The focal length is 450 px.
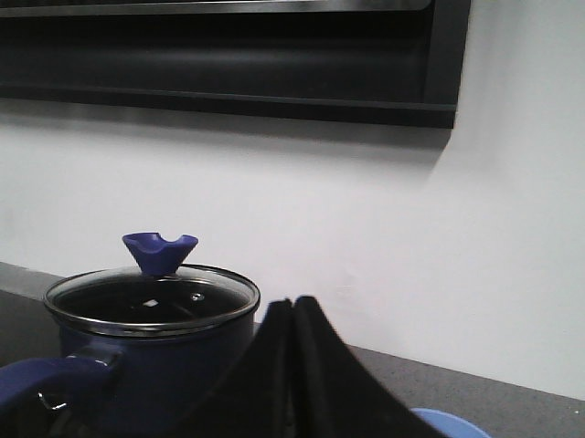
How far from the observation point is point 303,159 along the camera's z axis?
0.63m

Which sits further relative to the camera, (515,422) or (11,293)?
(11,293)

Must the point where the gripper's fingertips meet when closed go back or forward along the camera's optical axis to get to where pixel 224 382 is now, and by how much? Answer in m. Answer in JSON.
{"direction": "back", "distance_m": 0.042}

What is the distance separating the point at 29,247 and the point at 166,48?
1.522 ft

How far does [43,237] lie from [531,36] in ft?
2.67

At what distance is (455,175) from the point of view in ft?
1.86

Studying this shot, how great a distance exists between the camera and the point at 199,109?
590 mm

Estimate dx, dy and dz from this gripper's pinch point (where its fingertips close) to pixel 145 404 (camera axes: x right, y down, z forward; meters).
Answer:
(-0.110, 0.110, 0.211)

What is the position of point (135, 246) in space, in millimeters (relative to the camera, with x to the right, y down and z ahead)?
(-135, 31, 378)

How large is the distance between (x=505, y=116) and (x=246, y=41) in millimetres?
338

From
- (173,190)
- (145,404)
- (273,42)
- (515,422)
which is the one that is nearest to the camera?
(145,404)

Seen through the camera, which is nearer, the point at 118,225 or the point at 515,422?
the point at 515,422

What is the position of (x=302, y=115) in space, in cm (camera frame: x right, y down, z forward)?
(0.7, -11.6, 55.0)

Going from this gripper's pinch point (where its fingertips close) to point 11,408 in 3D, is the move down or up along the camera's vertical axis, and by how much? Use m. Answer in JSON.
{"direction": "down", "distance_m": 0.078}

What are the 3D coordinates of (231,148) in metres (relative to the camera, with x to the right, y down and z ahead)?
(-0.095, -0.091, 0.661)

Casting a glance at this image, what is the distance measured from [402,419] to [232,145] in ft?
2.03

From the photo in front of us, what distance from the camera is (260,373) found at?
0.08m

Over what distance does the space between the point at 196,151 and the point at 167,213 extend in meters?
0.11

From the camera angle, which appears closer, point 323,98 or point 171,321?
point 171,321

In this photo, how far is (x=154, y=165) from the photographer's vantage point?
70.8 centimetres

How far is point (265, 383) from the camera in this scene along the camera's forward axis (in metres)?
0.07

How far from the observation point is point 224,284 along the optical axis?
421 millimetres

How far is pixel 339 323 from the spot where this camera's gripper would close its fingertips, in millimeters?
552

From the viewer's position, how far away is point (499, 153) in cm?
54.6

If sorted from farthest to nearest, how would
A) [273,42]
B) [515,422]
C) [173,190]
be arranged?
[173,190] > [273,42] > [515,422]

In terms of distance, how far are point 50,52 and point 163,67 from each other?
20.3 cm

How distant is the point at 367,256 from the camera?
2.033 ft
